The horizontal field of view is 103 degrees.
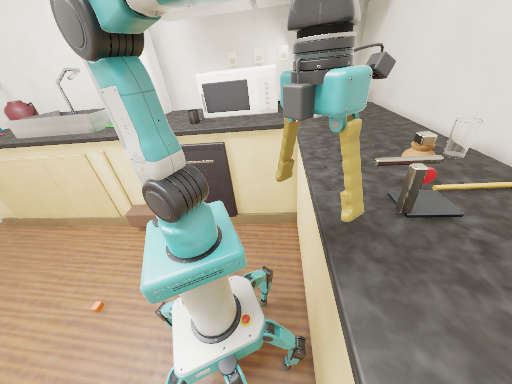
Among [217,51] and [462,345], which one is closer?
[462,345]

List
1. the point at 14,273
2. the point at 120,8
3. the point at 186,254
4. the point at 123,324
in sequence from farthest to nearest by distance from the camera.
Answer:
the point at 14,273
the point at 123,324
the point at 186,254
the point at 120,8

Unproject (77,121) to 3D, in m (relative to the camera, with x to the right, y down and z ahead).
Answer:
(-1.460, -0.577, 1.661)

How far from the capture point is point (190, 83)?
2.192m

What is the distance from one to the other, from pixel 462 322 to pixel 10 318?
7.539 ft

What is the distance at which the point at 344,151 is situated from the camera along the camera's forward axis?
9.07 inches

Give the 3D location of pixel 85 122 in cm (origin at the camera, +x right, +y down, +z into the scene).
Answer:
(-139.4, -56.8, 165.9)

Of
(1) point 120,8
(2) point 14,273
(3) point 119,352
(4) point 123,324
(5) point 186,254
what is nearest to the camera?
(1) point 120,8

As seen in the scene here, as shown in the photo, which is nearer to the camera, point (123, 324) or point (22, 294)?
point (123, 324)

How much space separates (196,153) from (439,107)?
1.475m

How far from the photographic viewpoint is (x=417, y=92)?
3.761 feet

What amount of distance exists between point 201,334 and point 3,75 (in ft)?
11.890

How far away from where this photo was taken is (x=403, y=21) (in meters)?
1.252

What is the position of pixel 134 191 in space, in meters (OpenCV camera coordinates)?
(-1.115, -0.005, 1.863)

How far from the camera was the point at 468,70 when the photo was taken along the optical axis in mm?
834

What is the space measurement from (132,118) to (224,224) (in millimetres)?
389

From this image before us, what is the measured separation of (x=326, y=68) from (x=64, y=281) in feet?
7.231

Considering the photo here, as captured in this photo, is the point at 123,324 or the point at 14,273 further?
the point at 14,273

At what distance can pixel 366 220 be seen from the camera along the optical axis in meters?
0.524

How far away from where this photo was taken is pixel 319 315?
30.33 inches

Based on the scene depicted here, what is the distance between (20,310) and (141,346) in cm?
100.7

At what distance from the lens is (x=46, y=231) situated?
83.11 inches

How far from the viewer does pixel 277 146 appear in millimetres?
1506
